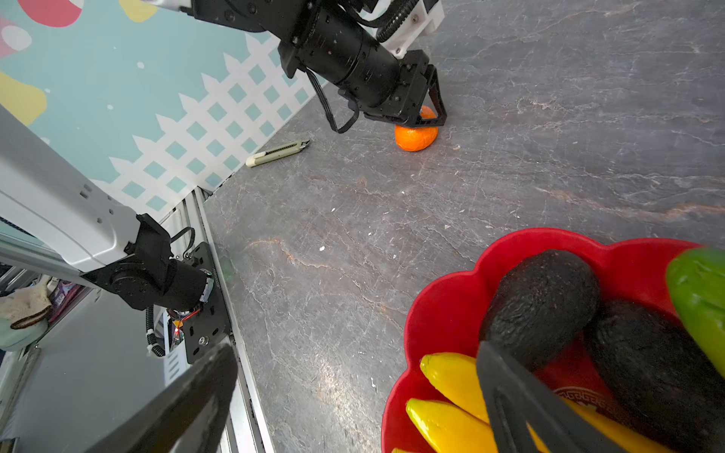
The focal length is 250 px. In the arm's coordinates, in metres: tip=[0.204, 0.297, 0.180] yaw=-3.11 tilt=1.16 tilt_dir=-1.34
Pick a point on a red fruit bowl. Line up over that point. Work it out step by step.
Red fruit bowl: at (449, 307)
Going straight down, the gripper lands at: (427, 390)
Error right in the image ≈ 0.028 m
Error up in the image ≈ 0.055 m
Image right, in the arm's axes = (cos(yaw), sin(yaw)) = (cos(-3.11), sin(-3.11)) = (-1.000, -0.032)
Image up, in the arm's axes = (-sin(yaw), cos(yaw)) = (0.032, -1.000)
Move = error right × image right + error up × image up = 0.028 × (-1.000, -0.032) + 0.055 × (0.032, -1.000) = (-0.026, -0.056) m
New position = tip + move = (0.204, 0.297) + (-0.026, -0.056) = (0.178, 0.241) m
Distance to move = √((-0.026)² + (-0.056)²) = 0.062 m
Lined up before moving (within 0.02 m)? 0.062 ≥ 0.02, so no
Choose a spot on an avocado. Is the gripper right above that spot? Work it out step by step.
Avocado: at (545, 302)
Going straight down, the gripper lands at: (427, 390)
Error right in the image ≈ 0.090 m
Error up in the image ≈ 0.040 m
Image right, in the arm's axes = (cos(yaw), sin(yaw)) = (cos(-3.11), sin(-3.11)) = (-1.000, -0.032)
Image up, in the arm's axes = (-sin(yaw), cos(yaw)) = (0.032, -1.000)
Move = error right × image right + error up × image up = 0.090 × (-1.000, -0.032) + 0.040 × (0.032, -1.000) = (-0.089, -0.043) m
New position = tip + move = (0.204, 0.297) + (-0.089, -0.043) = (0.115, 0.254) m
Distance to move = √((-0.089)² + (-0.043)²) = 0.099 m
Lined up (within 0.02 m)? 0.099 ≥ 0.02, so no
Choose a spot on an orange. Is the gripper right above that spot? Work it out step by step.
Orange: at (414, 139)
Going straight down, the gripper lands at: (427, 390)
Error right in the image ≈ 0.029 m, ignoring height (the point only appears left of the landing spot because of the viewpoint)
Error up in the image ≈ 0.273 m
Image right, in the arm's axes = (cos(yaw), sin(yaw)) = (cos(-3.11), sin(-3.11)) = (-1.000, -0.032)
Image up, in the arm's axes = (-sin(yaw), cos(yaw)) = (0.032, -1.000)
Move = error right × image right + error up × image up = 0.029 × (-1.000, -0.032) + 0.273 × (0.032, -1.000) = (-0.020, -0.274) m
New position = tip + move = (0.204, 0.297) + (-0.020, -0.274) = (0.184, 0.023) m
Distance to move = √((-0.020)² + (-0.274)²) = 0.275 m
Lined up (within 0.02 m)? 0.275 ≥ 0.02, so no
